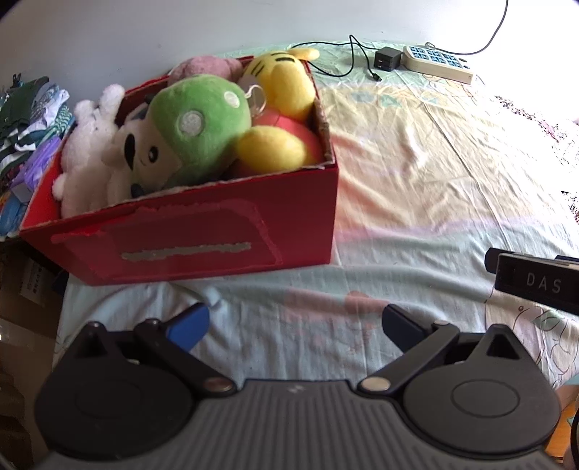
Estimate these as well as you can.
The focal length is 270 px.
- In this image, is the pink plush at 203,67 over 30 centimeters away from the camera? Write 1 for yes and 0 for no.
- 0
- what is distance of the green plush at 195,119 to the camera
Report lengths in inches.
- 5.4 inches from the camera.
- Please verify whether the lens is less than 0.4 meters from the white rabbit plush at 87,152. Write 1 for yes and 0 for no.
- 1
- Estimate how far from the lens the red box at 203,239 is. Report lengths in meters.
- Roughly 0.195 meters.
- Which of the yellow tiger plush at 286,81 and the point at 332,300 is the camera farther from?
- The point at 332,300 is further away.
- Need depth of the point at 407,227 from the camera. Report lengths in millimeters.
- The depth is 275 millimeters.
